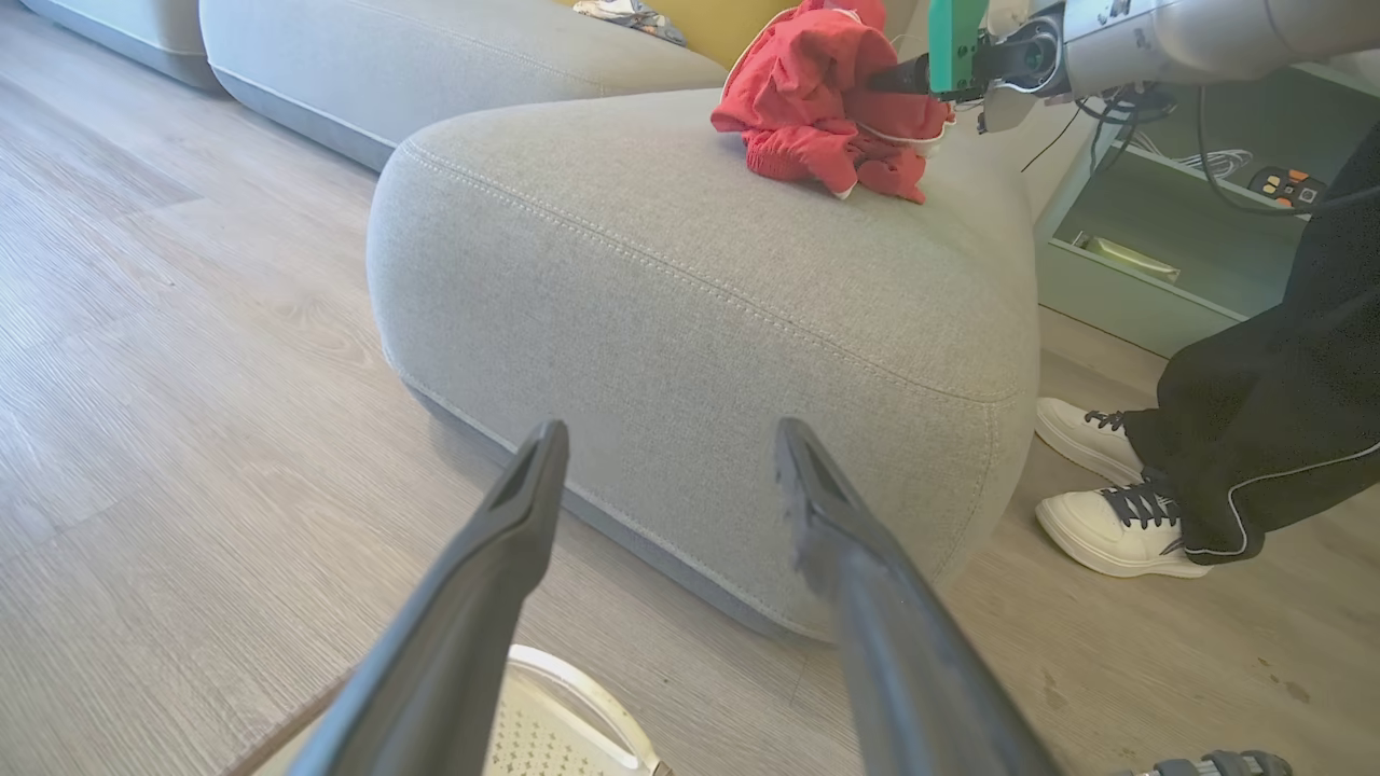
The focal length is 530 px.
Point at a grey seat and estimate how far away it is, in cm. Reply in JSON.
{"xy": [690, 271], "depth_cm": 34.2}
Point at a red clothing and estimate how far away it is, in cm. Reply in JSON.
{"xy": [830, 108], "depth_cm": 41.9}
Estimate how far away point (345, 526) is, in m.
0.51
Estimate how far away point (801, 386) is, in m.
0.32
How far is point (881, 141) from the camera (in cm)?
43.8
